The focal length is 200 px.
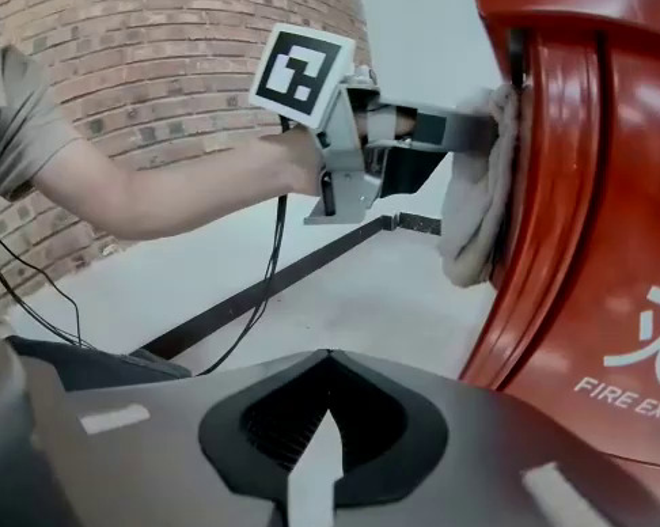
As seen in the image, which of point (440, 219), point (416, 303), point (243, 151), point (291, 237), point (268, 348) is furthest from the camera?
point (440, 219)

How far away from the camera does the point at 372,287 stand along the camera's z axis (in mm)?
746

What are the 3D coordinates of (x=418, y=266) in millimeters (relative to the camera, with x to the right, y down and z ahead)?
(369, 16, 814)

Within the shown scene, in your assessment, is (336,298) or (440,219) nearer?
(336,298)

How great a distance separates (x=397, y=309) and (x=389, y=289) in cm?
9.8

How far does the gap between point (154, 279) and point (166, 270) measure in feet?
0.139

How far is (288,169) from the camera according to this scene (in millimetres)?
161

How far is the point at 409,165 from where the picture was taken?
16.7 centimetres

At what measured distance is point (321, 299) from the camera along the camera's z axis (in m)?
0.725

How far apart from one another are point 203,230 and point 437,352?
74.6 centimetres

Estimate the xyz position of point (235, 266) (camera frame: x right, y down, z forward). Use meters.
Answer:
(-0.312, 0.013, 0.650)

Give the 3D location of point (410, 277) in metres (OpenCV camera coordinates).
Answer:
(0.310, 0.057, 0.760)

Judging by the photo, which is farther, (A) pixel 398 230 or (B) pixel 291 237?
(A) pixel 398 230

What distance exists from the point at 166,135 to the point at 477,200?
0.690 m

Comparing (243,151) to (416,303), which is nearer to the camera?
(243,151)

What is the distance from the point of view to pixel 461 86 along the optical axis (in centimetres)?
62.2

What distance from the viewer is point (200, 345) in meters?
0.580

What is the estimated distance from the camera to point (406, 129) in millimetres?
121

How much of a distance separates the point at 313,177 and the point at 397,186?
85 millimetres

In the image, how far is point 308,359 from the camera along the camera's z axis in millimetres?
99

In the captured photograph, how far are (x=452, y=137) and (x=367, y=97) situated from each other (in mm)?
64

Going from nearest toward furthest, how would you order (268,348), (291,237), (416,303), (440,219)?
(268,348) < (416,303) < (291,237) < (440,219)

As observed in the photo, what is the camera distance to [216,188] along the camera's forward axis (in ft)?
0.557
